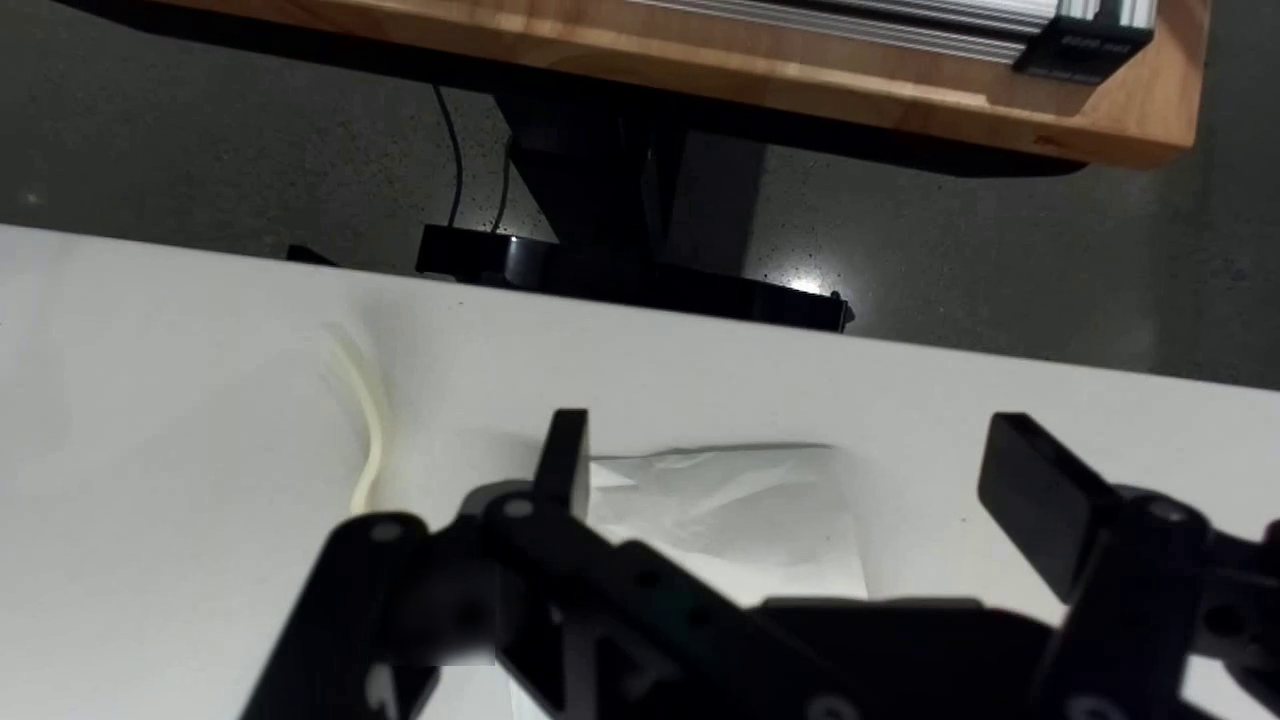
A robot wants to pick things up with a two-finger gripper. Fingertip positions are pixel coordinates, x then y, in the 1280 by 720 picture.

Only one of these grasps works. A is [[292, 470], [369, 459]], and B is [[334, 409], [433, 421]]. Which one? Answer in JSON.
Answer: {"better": "B", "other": "finger_hits_object"}

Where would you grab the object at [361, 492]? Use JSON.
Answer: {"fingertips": [[347, 423], [423, 407]]}

